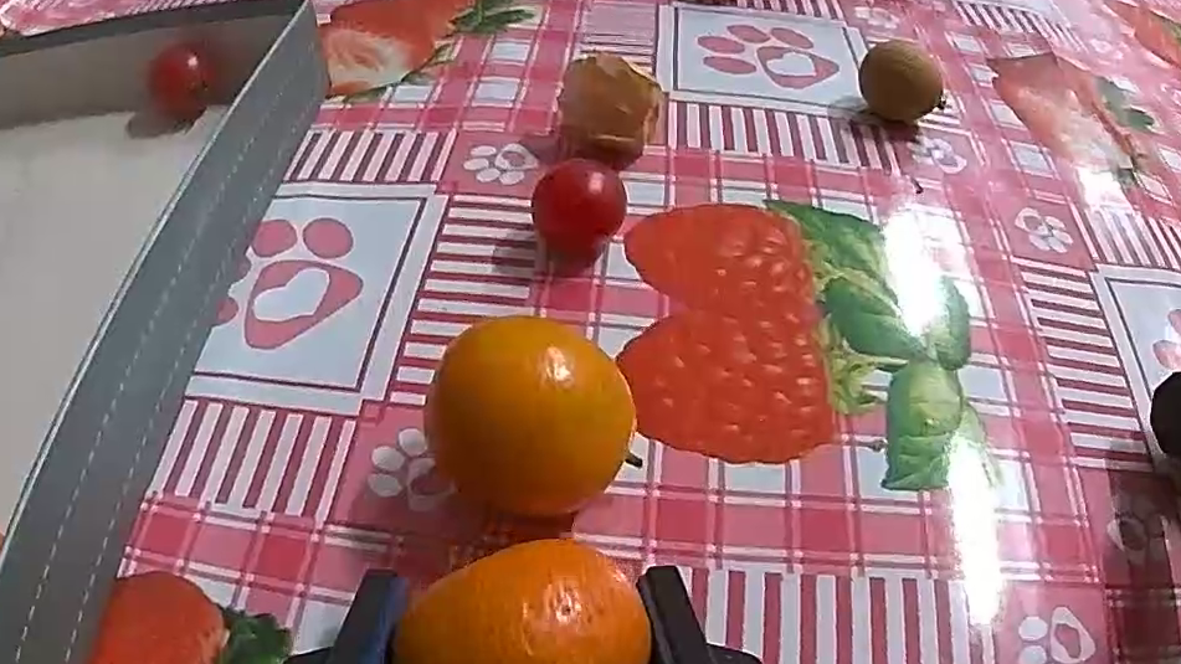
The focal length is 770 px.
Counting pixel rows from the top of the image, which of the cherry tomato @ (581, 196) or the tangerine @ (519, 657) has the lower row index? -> the cherry tomato
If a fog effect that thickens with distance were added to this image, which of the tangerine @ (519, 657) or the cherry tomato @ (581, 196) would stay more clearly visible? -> the tangerine
